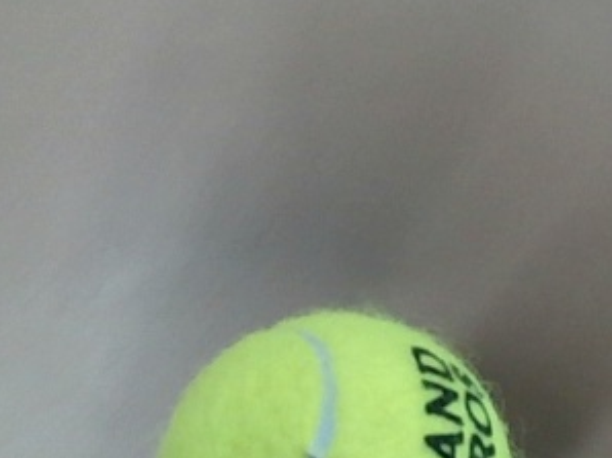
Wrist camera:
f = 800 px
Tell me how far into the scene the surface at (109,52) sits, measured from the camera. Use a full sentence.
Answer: The range from the camera to the surface at (109,52) is 12.5 inches.
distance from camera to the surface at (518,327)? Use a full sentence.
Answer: The depth of the surface at (518,327) is 13.8 inches.
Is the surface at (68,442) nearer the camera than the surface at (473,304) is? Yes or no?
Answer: no
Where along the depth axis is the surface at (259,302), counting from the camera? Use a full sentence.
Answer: The surface at (259,302) appears at a camera distance of 14.1 inches.
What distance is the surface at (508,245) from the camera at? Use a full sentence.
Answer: The z-distance from the camera to the surface at (508,245) is 13.2 inches.
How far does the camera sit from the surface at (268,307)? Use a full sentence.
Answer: From the lens, the surface at (268,307) is about 14.1 inches away.
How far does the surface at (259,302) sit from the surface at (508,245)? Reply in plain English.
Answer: Straight-line distance, the surface at (508,245) to the surface at (259,302): 4.4 inches.
